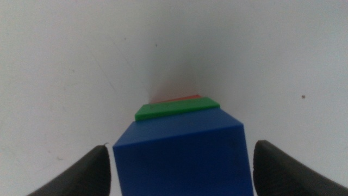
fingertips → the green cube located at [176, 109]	7 centimetres
